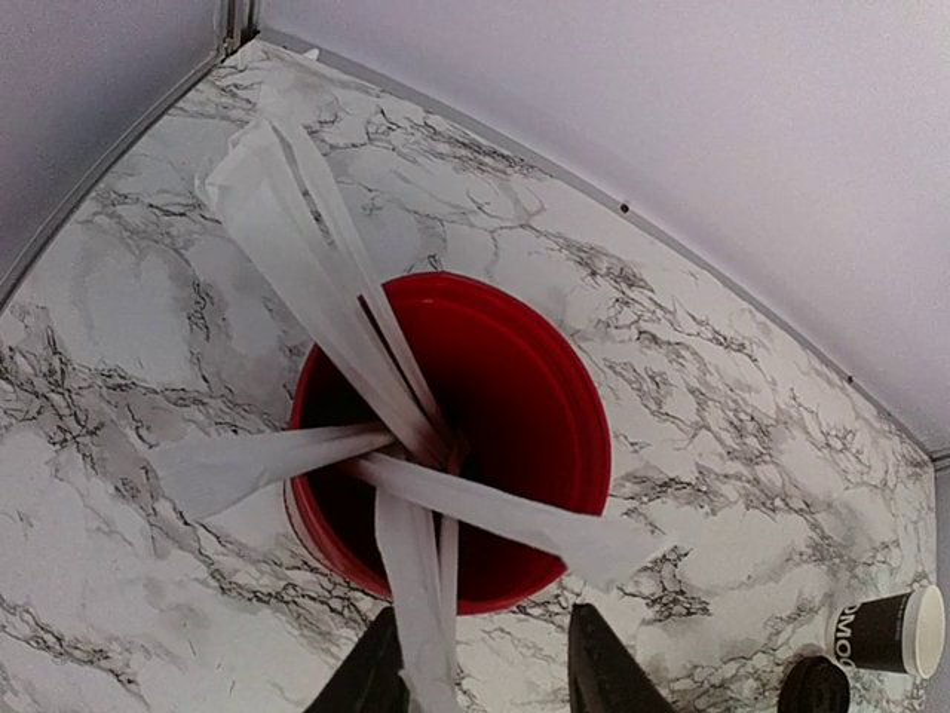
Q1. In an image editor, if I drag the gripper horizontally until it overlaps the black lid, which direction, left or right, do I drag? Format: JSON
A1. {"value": "right"}

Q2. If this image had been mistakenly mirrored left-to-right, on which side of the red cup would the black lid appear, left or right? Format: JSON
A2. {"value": "left"}

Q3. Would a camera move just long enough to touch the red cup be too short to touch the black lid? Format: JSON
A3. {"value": "yes"}

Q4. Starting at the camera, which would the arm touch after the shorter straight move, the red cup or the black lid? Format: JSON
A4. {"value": "the red cup"}

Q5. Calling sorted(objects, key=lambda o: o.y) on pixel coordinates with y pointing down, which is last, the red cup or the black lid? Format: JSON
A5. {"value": "the black lid"}

